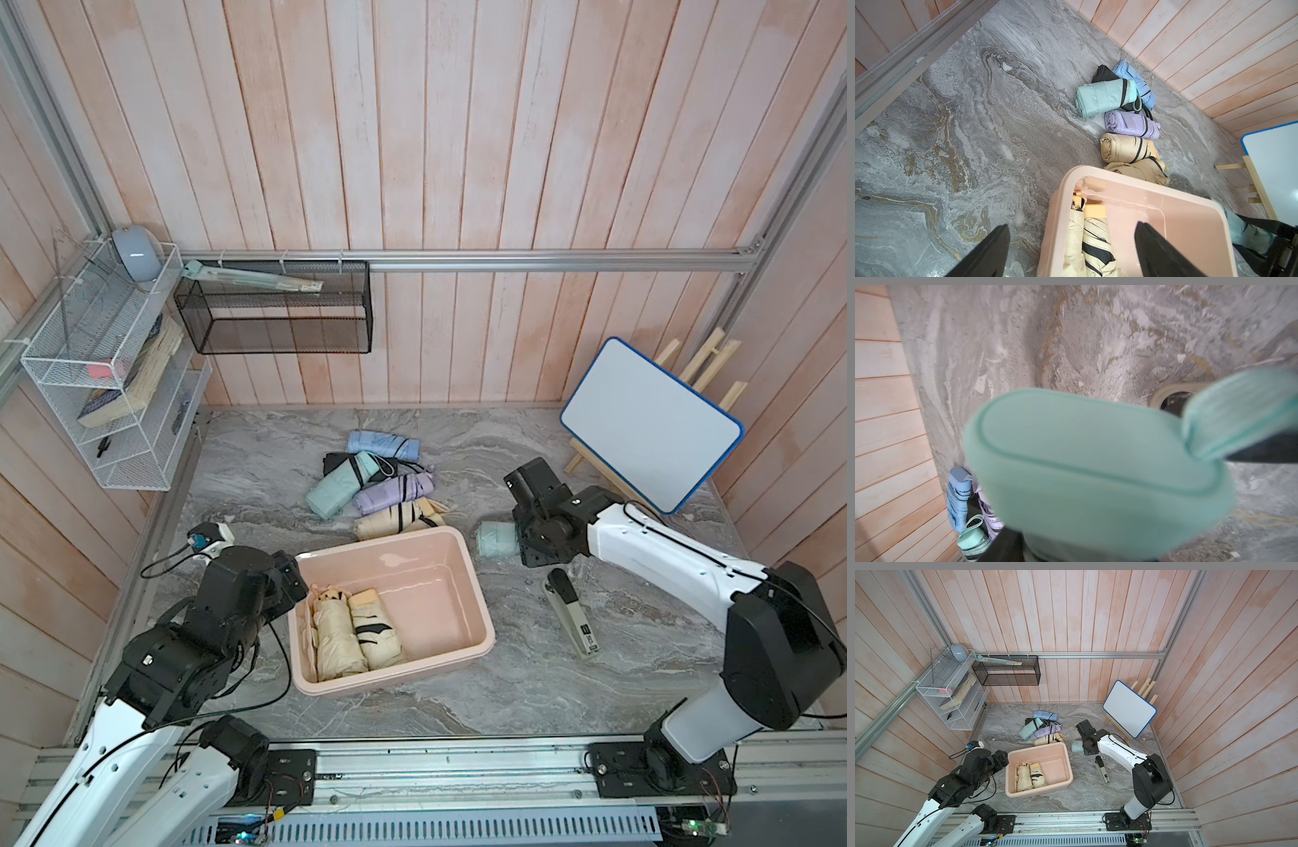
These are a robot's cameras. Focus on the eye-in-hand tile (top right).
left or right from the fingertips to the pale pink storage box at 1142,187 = right
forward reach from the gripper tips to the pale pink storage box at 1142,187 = 3.8 in
